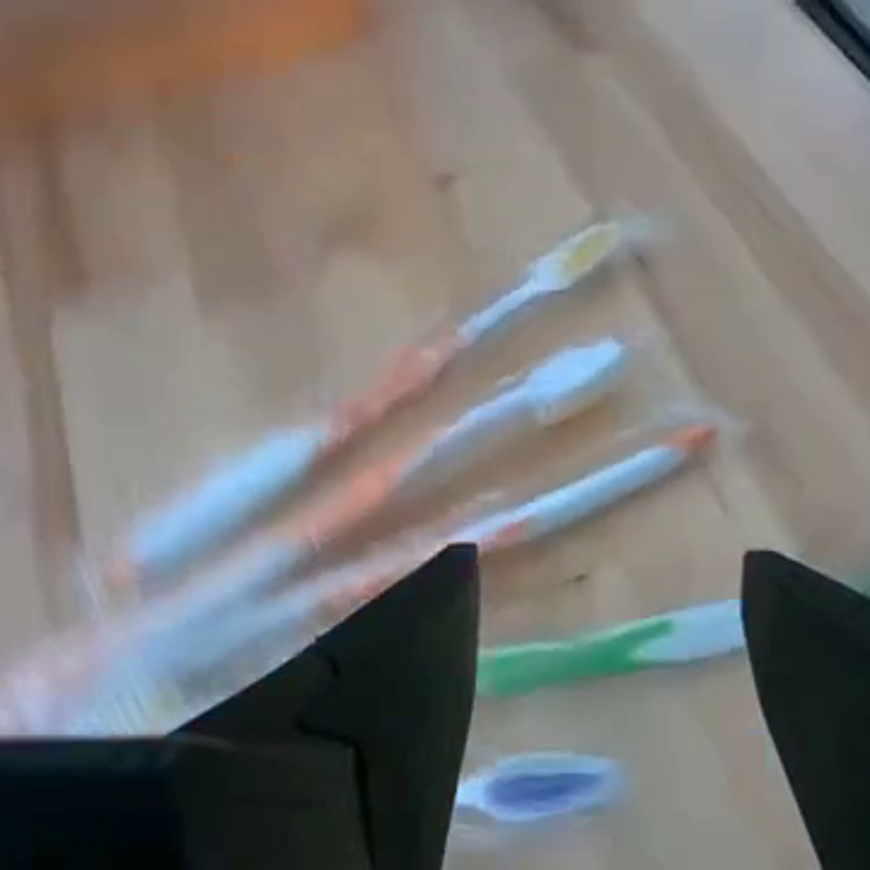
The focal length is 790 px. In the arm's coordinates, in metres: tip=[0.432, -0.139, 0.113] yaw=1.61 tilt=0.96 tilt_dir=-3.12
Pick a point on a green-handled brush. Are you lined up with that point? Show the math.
Green-handled brush: pixel (607, 651)
Going straight down, the gripper lands at: (581, 748)
Gap right in the picture: about 0.007 m
Gap up in the picture: about 0.023 m
Picture right, in the arm's axes = (cos(yaw), sin(yaw)) = (cos(1.61), sin(1.61)) = (-0.039, 0.999)
Picture up, in the arm's axes = (-sin(yaw), cos(yaw)) = (-0.999, -0.039)
Move = gap right * picture right + gap up * picture up = 0.007 * (-0.039, 0.999) + 0.023 * (-0.999, -0.039) = (-0.023, 0.006) m
New position = tip + move = (0.432, -0.139) + (-0.023, 0.006) = (0.409, -0.133) m
Distance to move = sqrt((-0.023)^2 + 0.006^2) = 0.024 m
Lined up (within 0.02 m)? 0.024 >= 0.02, so no
